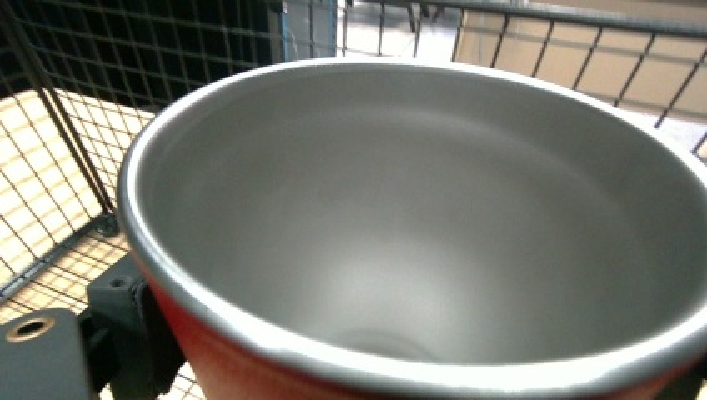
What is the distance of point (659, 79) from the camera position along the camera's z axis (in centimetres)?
113.5

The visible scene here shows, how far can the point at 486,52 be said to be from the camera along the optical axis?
125.4 centimetres

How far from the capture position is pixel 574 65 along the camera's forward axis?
1.189 meters

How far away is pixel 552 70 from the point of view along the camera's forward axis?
122.1 cm
